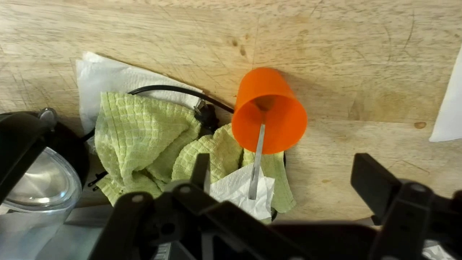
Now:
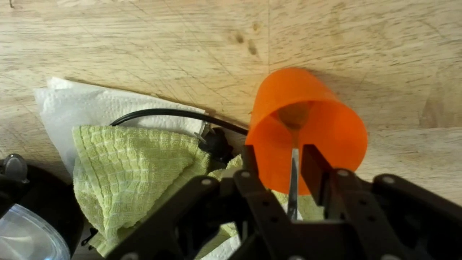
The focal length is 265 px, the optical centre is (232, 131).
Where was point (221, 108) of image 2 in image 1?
[214, 90]
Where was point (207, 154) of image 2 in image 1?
[199, 123]
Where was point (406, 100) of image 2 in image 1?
[341, 99]
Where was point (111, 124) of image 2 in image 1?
[129, 93]
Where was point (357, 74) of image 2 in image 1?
[311, 78]
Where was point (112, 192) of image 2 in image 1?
[127, 144]
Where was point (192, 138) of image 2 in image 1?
[190, 110]
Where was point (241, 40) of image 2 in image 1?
[235, 44]
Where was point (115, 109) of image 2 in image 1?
[133, 82]
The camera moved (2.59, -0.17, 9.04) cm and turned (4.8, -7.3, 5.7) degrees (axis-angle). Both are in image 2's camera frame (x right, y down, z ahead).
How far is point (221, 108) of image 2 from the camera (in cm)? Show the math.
Same point in image 1: (214, 90)
Lens distortion: small
Corrected for the turn = (214, 90) rotated by (-4.8, 7.3, -5.7) degrees = (245, 113)
Disparity in x = 245 - 221 = 24 px
Pixels from centre = 245 - 232 = 13 px
Depth = (focal length × move right - pixels from centre × move ahead) / disparity = (265 × 2.59 - 13 × 9.04) / 24 = (686.35 - 117.52) / 24 = 568.83 / 24 = 23.7 cm
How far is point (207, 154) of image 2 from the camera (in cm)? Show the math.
Same point in image 1: (199, 123)
Lens distortion: small
Corrected for the turn = (199, 123) rotated by (-4.8, 7.3, -5.7) degrees = (233, 147)
Disparity in x = 233 - 207 = 26 px
Pixels from centre = 233 - 232 = 1 px
Depth = (focal length × move right - pixels from centre × move ahead) / disparity = (265 × 2.59 - 1 × 9.04) / 26 = (686.35 - 9.04) / 26 = 677.31 / 26 = 26.1 cm
